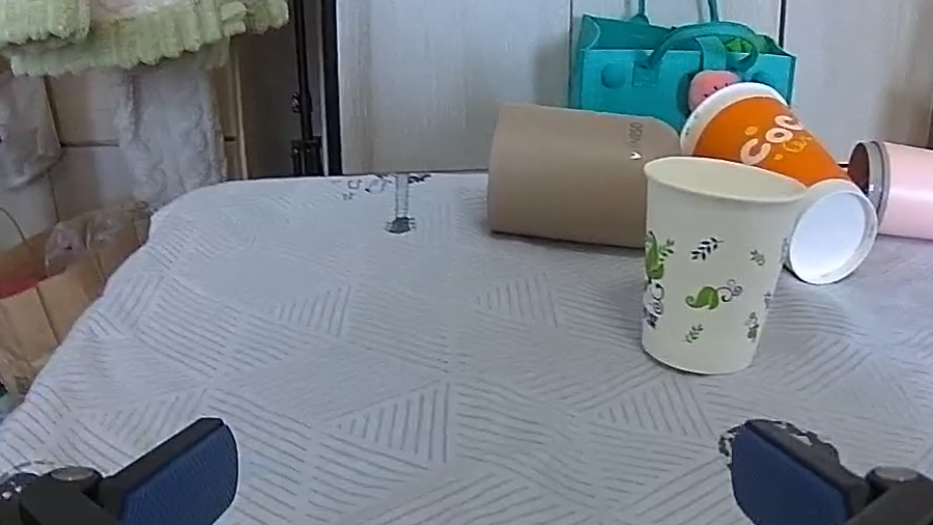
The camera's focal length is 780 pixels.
### In the image, should the white paper cup @ (716, 220) move up or down to reach the orange cup @ (745, 121)?
Up

### is the white paper cup @ (716, 220) less than 0.03m across
Nope

### Would carrying the orange cup @ (745, 121) to the white paper cup @ (716, 220) move it farther from the camera or closer to the camera?
Closer

### From the brown cup @ (567, 173), in which camera directions and by how much does the white paper cup @ (716, 220) lie? Left/right, up/down, forward/back please.
Right 0.044m / down 0.029m / back 0.129m

### To get the orange cup @ (745, 121) over to the brown cup @ (567, 173), would it have to go right or left in the image?
Left

